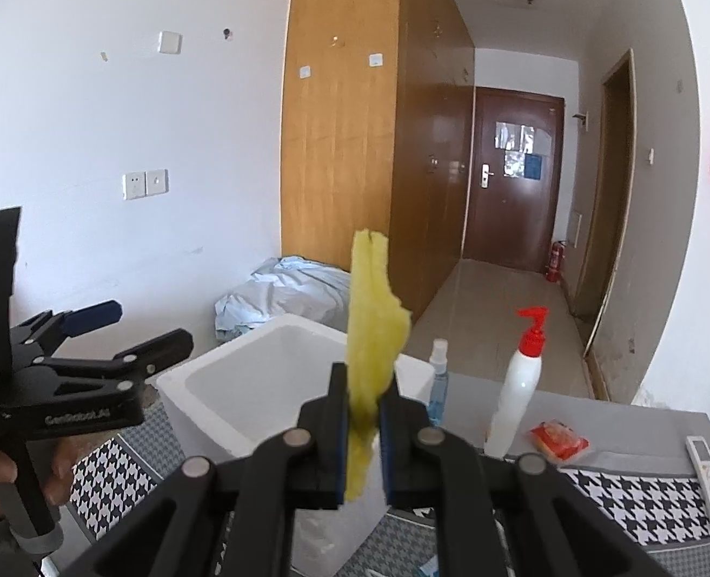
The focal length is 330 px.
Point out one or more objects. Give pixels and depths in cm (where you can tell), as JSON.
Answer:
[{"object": "yellow foam sheet", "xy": [372, 319], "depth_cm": 9.4}, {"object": "remote", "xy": [708, 476]}, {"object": "pump bottle", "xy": [517, 395], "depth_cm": 31.6}, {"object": "red packet", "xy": [558, 441], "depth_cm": 33.9}, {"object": "spray bottle", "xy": [438, 384]}]

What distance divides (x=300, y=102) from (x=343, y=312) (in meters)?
1.004

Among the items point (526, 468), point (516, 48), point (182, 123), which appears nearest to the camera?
point (526, 468)

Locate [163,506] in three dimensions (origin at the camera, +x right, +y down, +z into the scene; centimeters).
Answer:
(-4.3, 4.8, 5.2)

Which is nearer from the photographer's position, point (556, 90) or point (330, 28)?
point (330, 28)

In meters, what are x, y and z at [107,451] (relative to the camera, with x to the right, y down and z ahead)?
(-0.333, 0.218, 0.310)

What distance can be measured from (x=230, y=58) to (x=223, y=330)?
1.149 m

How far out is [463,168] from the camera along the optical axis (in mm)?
2982

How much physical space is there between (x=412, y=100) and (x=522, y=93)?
245.4cm

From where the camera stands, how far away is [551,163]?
2.963 metres

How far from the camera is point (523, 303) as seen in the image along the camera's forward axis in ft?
8.664

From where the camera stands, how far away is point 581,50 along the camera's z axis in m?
2.068

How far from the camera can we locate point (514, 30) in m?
2.158

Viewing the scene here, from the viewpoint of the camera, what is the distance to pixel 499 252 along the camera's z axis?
3562 mm

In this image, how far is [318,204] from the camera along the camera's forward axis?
1535 mm

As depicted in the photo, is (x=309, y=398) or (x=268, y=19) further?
(x=268, y=19)

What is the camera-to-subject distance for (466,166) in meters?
3.195

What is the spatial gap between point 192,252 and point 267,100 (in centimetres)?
77.9
